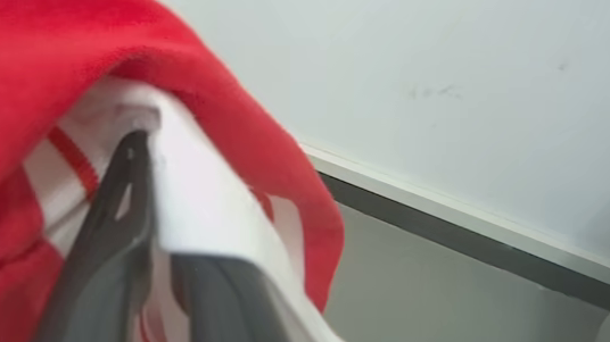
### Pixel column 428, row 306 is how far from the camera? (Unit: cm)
67.4 cm

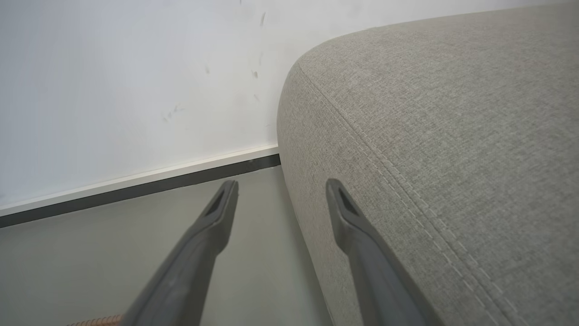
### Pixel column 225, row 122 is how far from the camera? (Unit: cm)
47.9 cm

